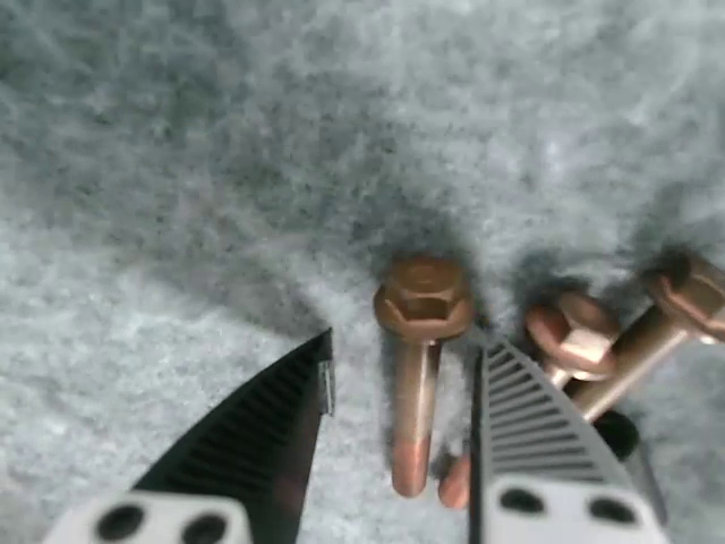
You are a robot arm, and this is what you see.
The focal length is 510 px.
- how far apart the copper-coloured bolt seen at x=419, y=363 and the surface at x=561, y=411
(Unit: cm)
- 3.0 cm.
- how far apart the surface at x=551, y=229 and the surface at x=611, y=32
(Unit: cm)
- 3.6 cm.
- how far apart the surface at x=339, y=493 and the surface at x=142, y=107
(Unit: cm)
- 11.7 cm.
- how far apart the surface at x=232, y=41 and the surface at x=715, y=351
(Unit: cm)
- 12.2 cm.
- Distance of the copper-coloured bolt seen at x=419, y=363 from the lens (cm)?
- 11.1 cm.
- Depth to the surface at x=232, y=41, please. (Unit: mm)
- 89 mm.
